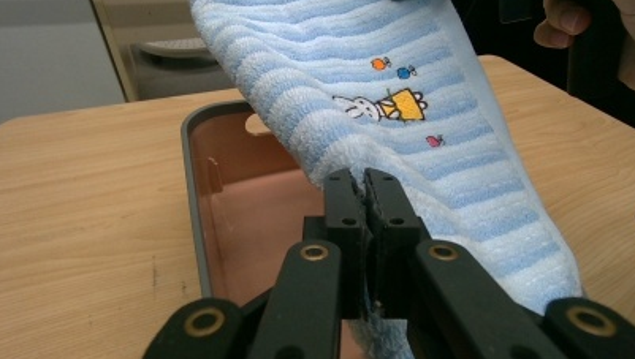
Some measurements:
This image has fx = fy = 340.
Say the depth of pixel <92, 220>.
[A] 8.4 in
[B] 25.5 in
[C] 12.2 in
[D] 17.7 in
C
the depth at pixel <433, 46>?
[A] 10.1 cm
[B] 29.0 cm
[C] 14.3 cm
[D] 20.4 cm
D
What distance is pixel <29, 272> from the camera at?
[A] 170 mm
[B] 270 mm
B
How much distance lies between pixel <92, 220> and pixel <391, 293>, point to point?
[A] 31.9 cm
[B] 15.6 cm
A
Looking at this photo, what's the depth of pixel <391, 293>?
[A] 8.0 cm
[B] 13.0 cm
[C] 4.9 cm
A
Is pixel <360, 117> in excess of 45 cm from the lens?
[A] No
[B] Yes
A
